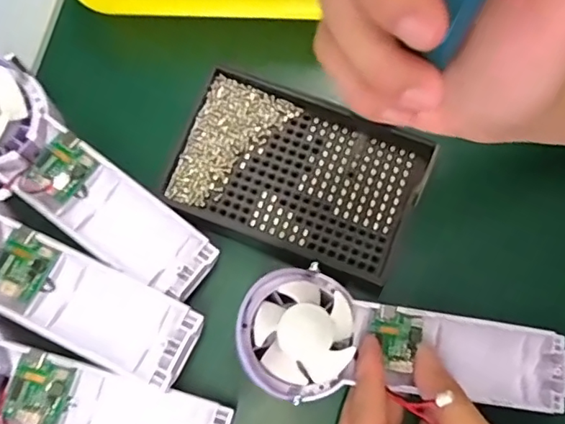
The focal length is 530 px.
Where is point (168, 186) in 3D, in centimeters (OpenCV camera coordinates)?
(-6.3, -1.4, 29.8)

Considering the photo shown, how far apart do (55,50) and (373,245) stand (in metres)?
0.226

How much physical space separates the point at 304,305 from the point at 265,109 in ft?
0.405

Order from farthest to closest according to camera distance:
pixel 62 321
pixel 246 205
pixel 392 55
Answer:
1. pixel 246 205
2. pixel 62 321
3. pixel 392 55

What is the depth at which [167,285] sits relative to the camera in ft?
0.923

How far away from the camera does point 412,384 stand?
0.258m

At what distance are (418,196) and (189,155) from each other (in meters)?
0.130

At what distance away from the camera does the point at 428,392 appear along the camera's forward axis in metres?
0.248

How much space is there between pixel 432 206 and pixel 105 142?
0.222 metres

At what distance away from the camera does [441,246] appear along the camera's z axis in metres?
0.361

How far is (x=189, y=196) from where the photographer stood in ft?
0.975

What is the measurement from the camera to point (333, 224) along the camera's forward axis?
0.975 ft

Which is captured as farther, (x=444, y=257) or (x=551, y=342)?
(x=444, y=257)

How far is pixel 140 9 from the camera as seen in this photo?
31.5cm

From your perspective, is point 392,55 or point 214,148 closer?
point 392,55

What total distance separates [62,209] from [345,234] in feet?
0.505

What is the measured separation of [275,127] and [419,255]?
0.137 m

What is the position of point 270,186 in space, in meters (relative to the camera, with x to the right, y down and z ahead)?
(-0.007, -0.014, 0.302)

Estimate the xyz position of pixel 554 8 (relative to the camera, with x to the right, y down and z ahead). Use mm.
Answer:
(78, -58, 156)

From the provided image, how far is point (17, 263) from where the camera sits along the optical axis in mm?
268

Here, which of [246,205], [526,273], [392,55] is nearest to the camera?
[392,55]

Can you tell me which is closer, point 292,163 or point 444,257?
point 292,163

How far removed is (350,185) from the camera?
0.992ft
